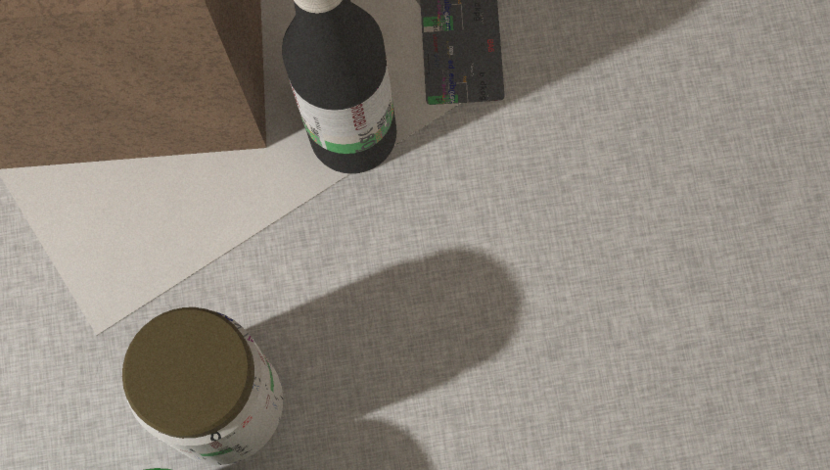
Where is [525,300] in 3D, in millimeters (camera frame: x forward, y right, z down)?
(877, 72, 43)

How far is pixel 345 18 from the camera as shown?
0.726 metres

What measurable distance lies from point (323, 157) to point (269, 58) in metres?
0.092

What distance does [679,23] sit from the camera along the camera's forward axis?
928mm

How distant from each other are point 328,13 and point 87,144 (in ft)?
0.826

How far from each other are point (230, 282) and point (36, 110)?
6.61 inches

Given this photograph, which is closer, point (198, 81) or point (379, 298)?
point (198, 81)

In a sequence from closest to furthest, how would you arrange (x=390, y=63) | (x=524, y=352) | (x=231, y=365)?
1. (x=231, y=365)
2. (x=524, y=352)
3. (x=390, y=63)

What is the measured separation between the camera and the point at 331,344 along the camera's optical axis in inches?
34.39

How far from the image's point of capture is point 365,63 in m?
0.764

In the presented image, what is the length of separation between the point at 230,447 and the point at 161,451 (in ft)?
0.267

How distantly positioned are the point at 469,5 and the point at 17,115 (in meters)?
0.316

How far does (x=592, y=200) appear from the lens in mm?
894

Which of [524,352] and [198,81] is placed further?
[524,352]

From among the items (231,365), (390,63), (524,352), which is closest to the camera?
(231,365)

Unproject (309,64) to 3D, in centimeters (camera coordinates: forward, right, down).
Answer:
(75.6, -6.0, -9.7)

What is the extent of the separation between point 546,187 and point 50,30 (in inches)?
13.56

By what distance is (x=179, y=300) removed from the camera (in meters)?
0.886

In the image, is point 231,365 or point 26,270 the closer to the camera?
point 231,365

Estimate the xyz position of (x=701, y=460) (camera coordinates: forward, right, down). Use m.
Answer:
(0.842, 0.180, 0.142)

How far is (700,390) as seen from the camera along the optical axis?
85.5 centimetres

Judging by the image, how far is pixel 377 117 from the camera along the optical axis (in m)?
0.833

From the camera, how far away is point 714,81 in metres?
0.915
